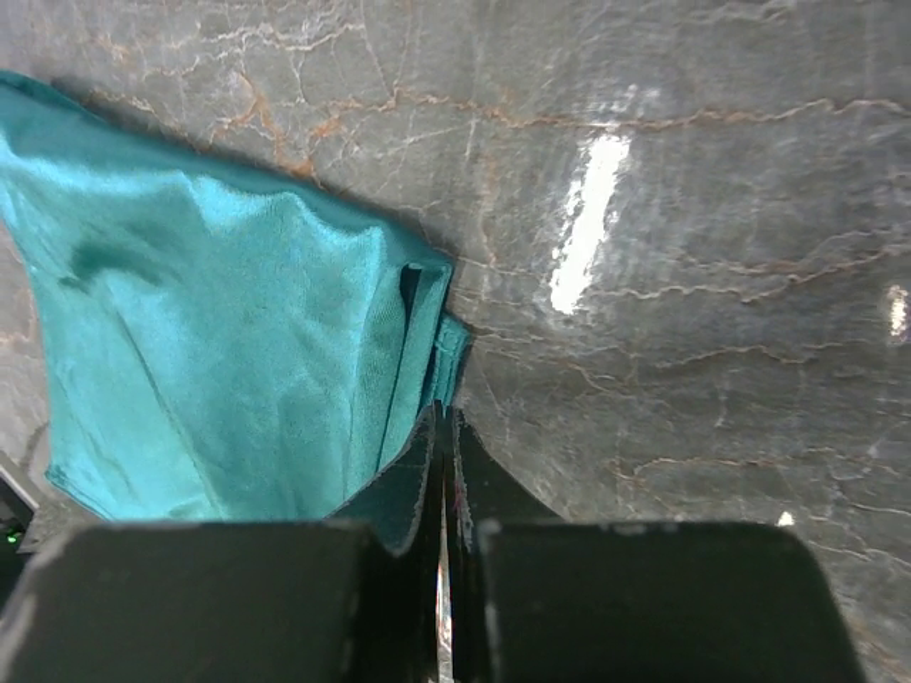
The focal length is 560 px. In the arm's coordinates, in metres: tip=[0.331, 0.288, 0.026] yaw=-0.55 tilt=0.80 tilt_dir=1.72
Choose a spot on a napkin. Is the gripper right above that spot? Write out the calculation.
Napkin: at (215, 315)
Going straight down, the gripper lands at: (470, 405)
Gap right in the picture ~ -0.109 m
Gap up in the picture ~ 0.014 m
Picture right, in the arm's axes = (cos(yaw), sin(yaw)) = (cos(-0.55), sin(-0.55)) = (0.853, -0.523)
Picture up, in the arm's axes = (-sin(yaw), cos(yaw)) = (0.523, 0.853)
Move = gap right * picture right + gap up * picture up = -0.109 * (0.853, -0.523) + 0.014 * (0.523, 0.853) = (-0.086, 0.069) m
New position = tip + move = (0.331, 0.288) + (-0.086, 0.069) = (0.245, 0.357) m
Length of the move = sqrt((-0.086)**2 + 0.069**2) = 0.110 m
Lined up (within 0.02 m)? 0.110 >= 0.02, so no
